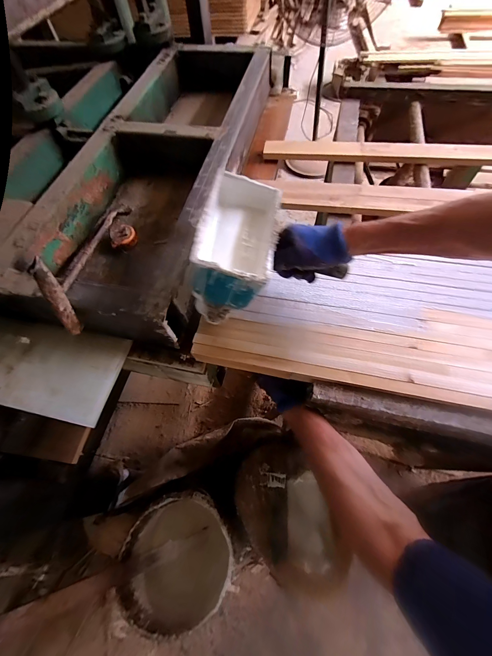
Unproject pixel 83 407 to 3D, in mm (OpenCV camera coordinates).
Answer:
(-280, 136, 457)

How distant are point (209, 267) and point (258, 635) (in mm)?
1331

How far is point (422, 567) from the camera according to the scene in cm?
23.7

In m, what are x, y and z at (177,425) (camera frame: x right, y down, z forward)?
(-0.319, 0.458, 1.245)

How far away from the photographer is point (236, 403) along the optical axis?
1.286m

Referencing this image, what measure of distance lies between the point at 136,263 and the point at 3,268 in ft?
0.713

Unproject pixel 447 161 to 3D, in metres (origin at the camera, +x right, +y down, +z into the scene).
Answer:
(0.544, -0.448, 0.716)

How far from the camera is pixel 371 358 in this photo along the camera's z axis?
1.376 feet

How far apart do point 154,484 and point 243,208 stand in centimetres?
93.2

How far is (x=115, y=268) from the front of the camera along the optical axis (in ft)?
1.858

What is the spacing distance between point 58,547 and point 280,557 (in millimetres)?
935

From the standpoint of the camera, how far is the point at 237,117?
0.664 m

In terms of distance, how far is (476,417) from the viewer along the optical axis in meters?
0.389

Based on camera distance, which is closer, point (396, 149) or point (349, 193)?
point (349, 193)

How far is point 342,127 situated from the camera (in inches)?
33.09

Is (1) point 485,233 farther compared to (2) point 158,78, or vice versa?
(2) point 158,78

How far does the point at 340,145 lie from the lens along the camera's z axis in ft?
2.384

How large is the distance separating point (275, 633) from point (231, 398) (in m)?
0.856

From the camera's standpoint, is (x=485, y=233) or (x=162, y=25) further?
(x=162, y=25)

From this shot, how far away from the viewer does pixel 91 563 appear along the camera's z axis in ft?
3.386

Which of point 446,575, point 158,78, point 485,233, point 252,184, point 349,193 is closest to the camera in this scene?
point 446,575

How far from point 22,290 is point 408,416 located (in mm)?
641

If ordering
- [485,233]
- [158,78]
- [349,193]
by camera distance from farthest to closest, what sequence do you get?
[158,78], [349,193], [485,233]
